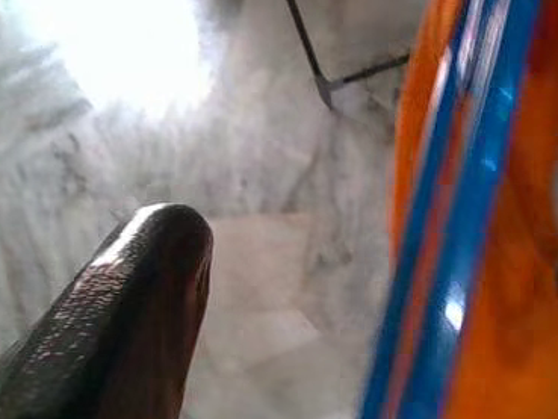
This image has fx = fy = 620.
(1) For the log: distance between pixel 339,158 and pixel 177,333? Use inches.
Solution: ~44 inches.
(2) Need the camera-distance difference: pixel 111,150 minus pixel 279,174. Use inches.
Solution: ~8 inches.
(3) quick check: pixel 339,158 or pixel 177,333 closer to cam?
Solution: Pixel 177,333.
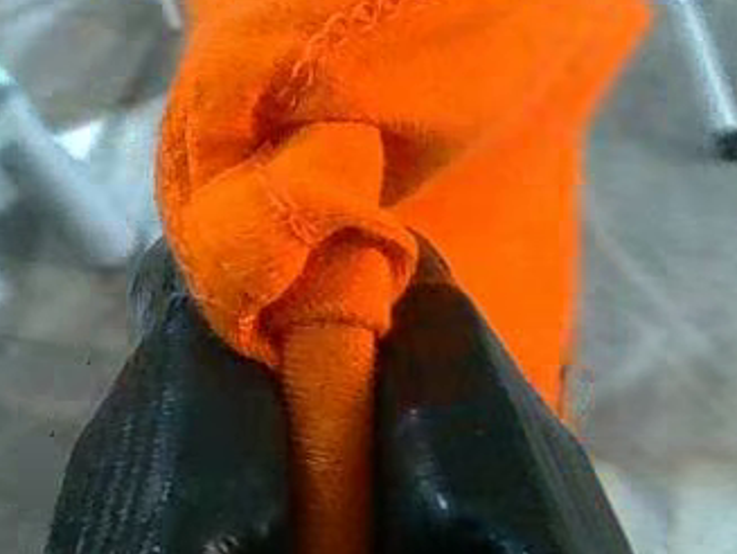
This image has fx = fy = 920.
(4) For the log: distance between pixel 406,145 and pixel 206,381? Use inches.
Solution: ~1 inch.
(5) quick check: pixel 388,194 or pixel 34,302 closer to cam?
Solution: Pixel 388,194.
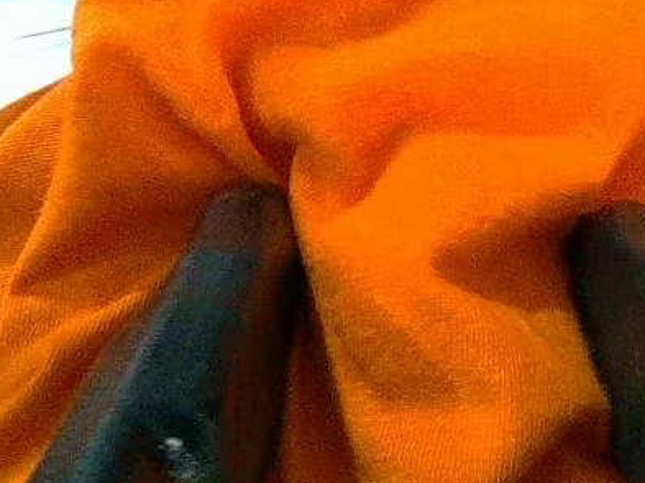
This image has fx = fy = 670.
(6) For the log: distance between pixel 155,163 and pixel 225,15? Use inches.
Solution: ~1 inch.
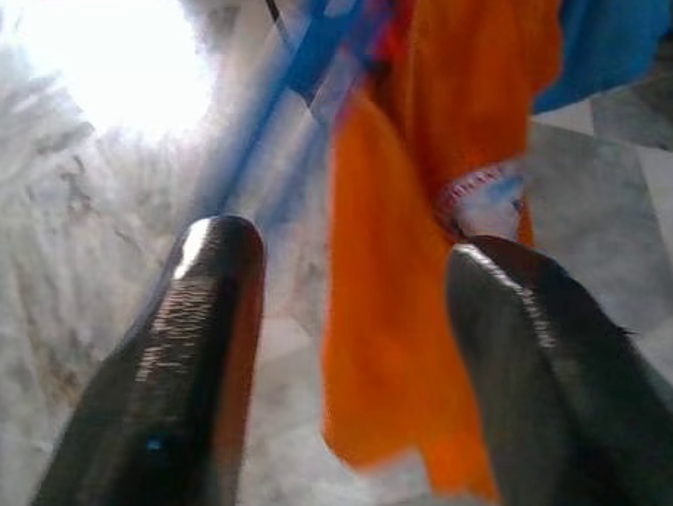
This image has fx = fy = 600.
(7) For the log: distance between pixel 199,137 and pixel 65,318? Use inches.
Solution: ~19 inches.
